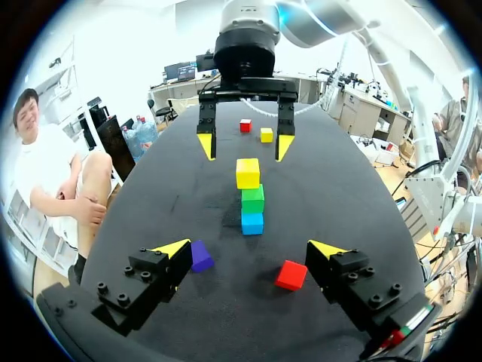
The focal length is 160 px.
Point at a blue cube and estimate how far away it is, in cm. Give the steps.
Location: (251, 222)
Endpoints: (242, 223), (263, 223)
Span in the image = 263 - 242 = 21 px
True span ≈ 2.9 cm
Depth = focal length · true span / span in the image = 160 · 2.9 / 21 = 22.1 cm
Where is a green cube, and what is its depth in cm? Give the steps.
Location: (251, 196)
Endpoints: (253, 189), (253, 213)
Span in the image = 213 - 189 = 24 px
True span ≈ 3.3 cm
Depth = focal length · true span / span in the image = 160 · 3.3 / 24 = 22.0 cm
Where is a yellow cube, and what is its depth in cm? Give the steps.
Location: (246, 166)
Endpoints: (248, 158), (248, 188)
Span in the image = 188 - 158 = 30 px
True span ≈ 4.2 cm
Depth = focal length · true span / span in the image = 160 · 4.2 / 30 = 22.4 cm
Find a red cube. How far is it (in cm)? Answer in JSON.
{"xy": [291, 275], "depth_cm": 16.3}
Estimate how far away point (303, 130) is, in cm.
48.1
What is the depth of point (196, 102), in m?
1.346
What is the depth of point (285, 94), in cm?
18.2
